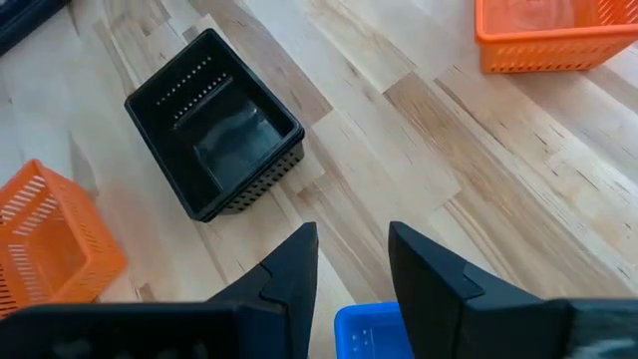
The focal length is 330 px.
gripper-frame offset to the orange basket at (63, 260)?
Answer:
Left 30.0 cm, down 15.1 cm, forward 20.4 cm.
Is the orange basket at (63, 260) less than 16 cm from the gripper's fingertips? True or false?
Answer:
False.
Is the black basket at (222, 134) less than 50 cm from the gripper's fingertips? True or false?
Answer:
True.
